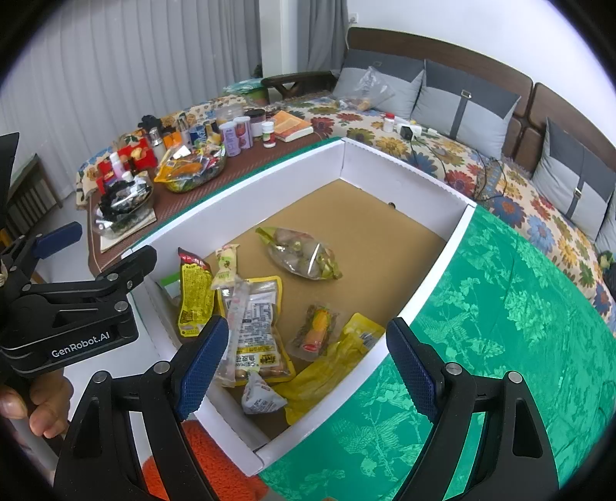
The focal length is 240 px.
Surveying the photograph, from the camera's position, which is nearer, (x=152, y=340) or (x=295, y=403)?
(x=152, y=340)

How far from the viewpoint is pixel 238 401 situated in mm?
236

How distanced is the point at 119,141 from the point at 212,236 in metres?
0.99

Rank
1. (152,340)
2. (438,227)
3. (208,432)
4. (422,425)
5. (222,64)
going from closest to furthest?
1. (208,432)
2. (152,340)
3. (422,425)
4. (438,227)
5. (222,64)

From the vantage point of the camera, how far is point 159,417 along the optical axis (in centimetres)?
5.0

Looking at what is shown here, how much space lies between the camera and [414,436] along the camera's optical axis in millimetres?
206

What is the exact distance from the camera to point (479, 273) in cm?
36.0

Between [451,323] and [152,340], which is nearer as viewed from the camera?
[152,340]

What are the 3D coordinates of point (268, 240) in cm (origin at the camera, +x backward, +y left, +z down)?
(-32.4, 4.9, -2.1)

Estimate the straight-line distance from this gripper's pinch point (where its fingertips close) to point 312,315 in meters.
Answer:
0.18

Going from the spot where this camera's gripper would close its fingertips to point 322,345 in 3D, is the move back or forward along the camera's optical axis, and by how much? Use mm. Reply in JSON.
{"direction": "forward", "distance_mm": 141}

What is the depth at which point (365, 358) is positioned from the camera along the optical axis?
18.8cm

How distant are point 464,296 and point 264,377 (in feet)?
1.10

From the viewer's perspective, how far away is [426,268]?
367mm

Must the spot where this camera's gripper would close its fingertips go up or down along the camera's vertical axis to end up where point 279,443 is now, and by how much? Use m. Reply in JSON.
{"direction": "down", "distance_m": 0.109}

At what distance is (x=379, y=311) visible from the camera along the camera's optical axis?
0.32 m

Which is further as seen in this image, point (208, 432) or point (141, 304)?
point (141, 304)

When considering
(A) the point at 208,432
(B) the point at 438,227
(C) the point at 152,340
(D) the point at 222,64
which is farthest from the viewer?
(D) the point at 222,64

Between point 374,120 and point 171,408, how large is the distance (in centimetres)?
127.8

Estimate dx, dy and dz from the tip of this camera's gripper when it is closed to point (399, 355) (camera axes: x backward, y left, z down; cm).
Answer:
(3.3, -4.3, 0.9)

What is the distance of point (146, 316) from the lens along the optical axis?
207 millimetres

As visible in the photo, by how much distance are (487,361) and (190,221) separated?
0.50 m

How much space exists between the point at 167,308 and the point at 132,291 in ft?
0.18

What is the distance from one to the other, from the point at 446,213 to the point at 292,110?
108.5 cm

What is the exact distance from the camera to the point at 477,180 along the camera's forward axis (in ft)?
2.31

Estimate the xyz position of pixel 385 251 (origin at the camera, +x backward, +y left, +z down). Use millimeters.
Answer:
(-390, -138, -6)

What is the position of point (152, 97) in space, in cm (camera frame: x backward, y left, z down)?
(-167.1, 157.3, -162.8)
